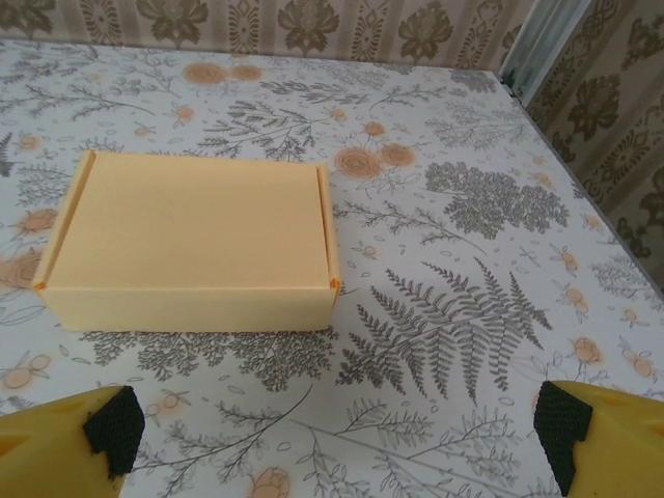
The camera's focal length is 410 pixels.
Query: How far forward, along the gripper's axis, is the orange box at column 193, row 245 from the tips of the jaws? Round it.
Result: 0.13 metres from the fingertips.
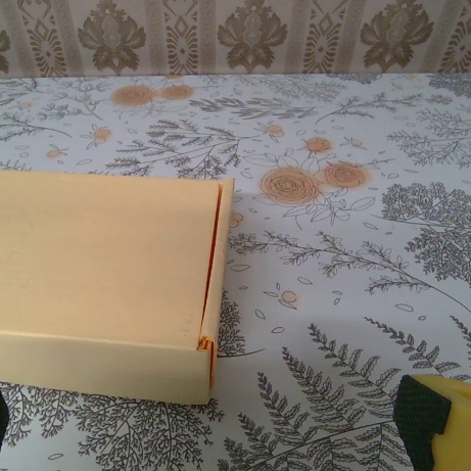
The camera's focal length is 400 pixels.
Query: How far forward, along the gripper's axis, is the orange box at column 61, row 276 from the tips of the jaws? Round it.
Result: 0.08 metres from the fingertips.
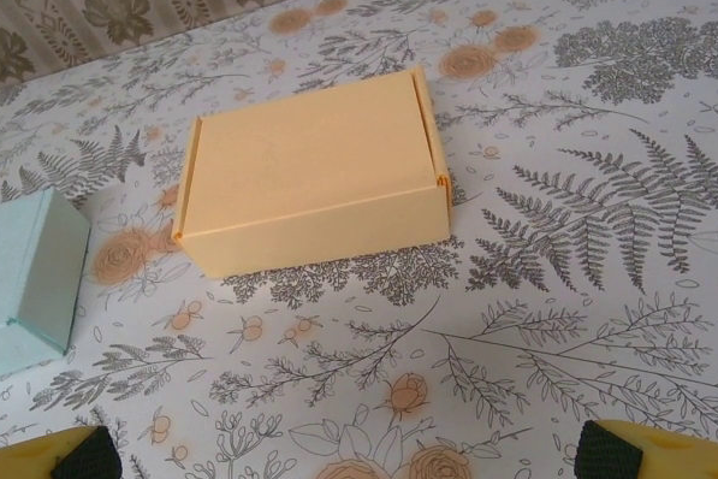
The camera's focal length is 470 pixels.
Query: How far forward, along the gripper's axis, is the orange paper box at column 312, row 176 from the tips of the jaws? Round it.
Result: 0.19 metres from the fingertips.
